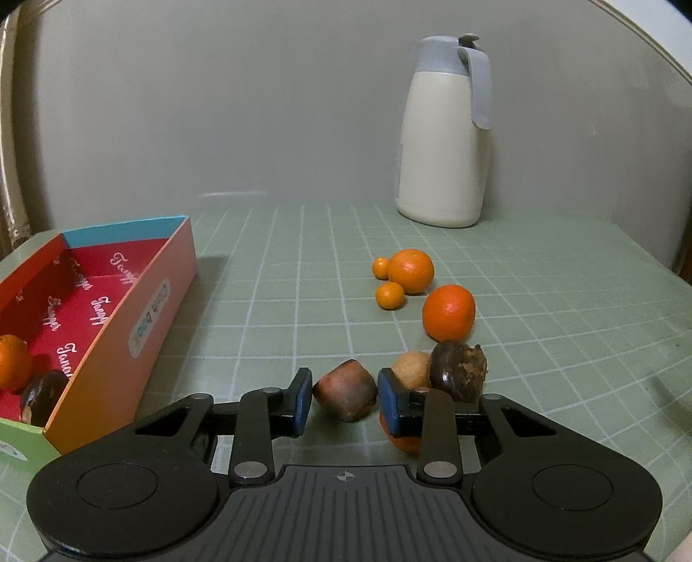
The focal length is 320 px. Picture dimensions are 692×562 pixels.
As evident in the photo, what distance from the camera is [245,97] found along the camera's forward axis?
42.2 cm

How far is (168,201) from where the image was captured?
0.50m

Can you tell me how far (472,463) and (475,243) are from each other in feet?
1.00

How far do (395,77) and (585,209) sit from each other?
48.5 cm

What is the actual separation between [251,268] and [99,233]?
17.2cm

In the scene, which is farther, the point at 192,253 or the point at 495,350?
the point at 192,253

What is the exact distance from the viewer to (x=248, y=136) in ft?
1.50

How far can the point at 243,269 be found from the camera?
12.07 inches

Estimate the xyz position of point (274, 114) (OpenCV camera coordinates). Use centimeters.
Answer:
(-11.1, -29.0, 44.3)

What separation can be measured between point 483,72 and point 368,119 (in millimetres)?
218

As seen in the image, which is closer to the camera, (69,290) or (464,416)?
(464,416)

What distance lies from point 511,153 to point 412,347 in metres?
0.47

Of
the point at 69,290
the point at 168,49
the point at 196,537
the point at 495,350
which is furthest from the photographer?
the point at 168,49

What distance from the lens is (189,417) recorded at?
81 millimetres

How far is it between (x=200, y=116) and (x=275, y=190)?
0.19m

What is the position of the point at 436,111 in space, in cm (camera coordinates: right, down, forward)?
(11.3, -23.1, 34.2)

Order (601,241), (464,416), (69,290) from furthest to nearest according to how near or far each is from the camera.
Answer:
1. (601,241)
2. (69,290)
3. (464,416)

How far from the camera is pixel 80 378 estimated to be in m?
0.10

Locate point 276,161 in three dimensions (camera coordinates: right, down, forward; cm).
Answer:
(-11.1, -22.2, 48.2)

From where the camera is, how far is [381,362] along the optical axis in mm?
204

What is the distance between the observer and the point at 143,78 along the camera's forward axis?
37.5cm

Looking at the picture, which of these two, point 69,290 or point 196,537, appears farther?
point 69,290

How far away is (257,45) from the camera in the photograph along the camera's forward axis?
37.7 cm
